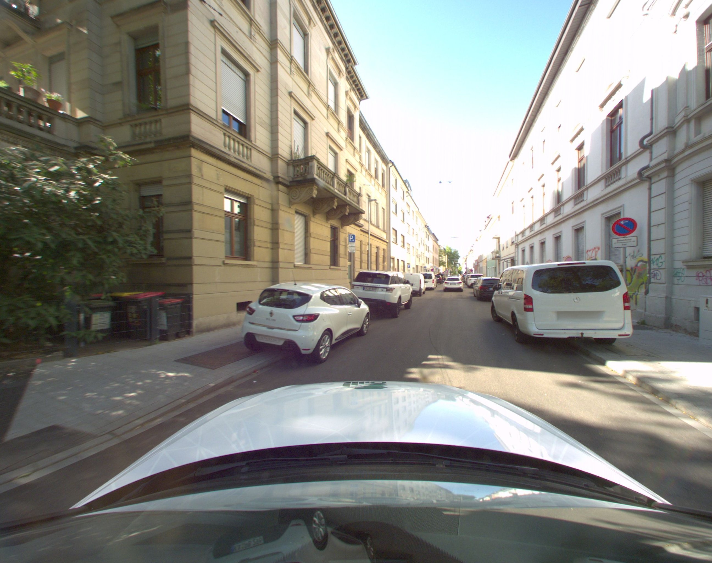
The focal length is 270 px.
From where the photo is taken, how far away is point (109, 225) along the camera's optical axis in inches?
222

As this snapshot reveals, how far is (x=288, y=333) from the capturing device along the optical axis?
4754 mm

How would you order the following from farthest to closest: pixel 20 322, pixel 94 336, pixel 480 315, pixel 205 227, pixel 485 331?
1. pixel 480 315
2. pixel 485 331
3. pixel 205 227
4. pixel 94 336
5. pixel 20 322

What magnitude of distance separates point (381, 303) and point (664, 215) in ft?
27.2

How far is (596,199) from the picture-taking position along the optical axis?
10538 millimetres

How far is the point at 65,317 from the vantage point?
459cm

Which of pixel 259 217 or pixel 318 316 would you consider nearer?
pixel 318 316

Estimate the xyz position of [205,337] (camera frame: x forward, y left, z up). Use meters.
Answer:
(6.41, 3.75, -1.37)

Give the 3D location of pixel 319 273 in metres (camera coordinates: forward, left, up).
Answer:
(12.14, 1.89, 0.30)

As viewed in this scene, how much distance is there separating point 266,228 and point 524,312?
26.3 feet

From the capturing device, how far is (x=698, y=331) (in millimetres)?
5748

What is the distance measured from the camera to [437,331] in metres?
7.60

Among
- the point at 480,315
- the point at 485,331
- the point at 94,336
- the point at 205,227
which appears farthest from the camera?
the point at 480,315

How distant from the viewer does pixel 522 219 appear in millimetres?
23221

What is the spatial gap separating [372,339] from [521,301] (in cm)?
360

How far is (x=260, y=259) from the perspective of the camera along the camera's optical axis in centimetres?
900

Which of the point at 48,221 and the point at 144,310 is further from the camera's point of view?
the point at 144,310

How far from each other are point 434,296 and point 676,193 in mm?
13745

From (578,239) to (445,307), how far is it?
22.9 feet

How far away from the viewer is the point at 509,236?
29.4 m

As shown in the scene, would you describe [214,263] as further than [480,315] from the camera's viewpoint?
No

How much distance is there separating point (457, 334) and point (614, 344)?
318 centimetres

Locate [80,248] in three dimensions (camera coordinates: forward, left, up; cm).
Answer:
(447, 471, 52)
